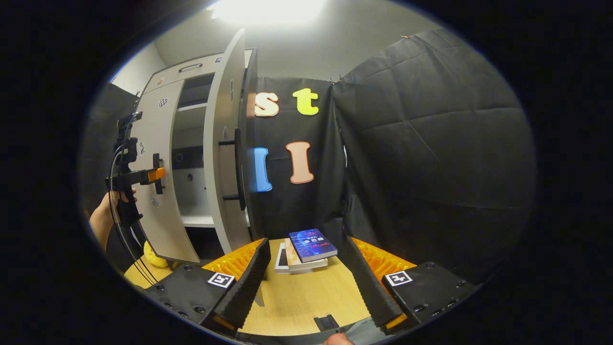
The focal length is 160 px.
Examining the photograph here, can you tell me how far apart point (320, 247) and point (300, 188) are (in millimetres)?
530

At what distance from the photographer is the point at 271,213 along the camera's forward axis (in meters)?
1.042

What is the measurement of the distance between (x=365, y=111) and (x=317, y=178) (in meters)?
0.615

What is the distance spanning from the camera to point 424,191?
55.9 cm

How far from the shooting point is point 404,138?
609 mm

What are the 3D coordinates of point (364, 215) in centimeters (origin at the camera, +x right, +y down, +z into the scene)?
(37.6, 29.2, 93.4)

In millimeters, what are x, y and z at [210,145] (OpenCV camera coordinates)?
(-144, -52, 190)

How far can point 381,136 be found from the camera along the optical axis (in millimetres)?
727

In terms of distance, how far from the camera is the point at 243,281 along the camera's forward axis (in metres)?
0.068

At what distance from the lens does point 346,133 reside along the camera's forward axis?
1009 mm

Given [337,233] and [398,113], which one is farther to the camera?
[337,233]

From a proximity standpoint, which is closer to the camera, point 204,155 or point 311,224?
point 204,155

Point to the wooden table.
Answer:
[306, 297]

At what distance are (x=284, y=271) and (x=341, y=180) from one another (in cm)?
75.4

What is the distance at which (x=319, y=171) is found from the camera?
1.105 metres

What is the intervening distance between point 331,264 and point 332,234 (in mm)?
447

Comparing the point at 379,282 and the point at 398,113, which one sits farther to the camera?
the point at 398,113

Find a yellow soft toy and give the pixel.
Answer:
(153, 256)

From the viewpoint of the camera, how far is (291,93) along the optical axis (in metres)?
1.051
